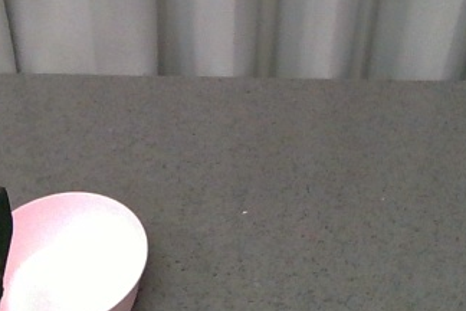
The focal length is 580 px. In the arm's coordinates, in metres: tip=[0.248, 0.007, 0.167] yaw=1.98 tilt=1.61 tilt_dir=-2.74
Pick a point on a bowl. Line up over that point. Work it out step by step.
Bowl: at (79, 245)
Spot straight below the gripper: below the picture
Error right in the picture ≈ -0.102 m
Error up in the picture ≈ 0.265 m
Picture right, in the arm's axes = (cos(yaw), sin(yaw)) = (cos(1.98), sin(1.98)) = (-0.398, 0.917)
Picture up, in the arm's axes = (-sin(yaw), cos(yaw)) = (-0.917, -0.398)
Move = error right * picture right + error up * picture up = -0.102 * (-0.398, 0.917) + 0.265 * (-0.917, -0.398) = (-0.202, -0.199) m
Goal = tip + move = (0.248, 0.007) + (-0.202, -0.199) = (0.046, -0.192) m
Distance to move = sqrt((-0.202)^2 + (-0.199)^2) = 0.284 m
Already lined up (within 0.02 m)? 0.284 >= 0.02, so no
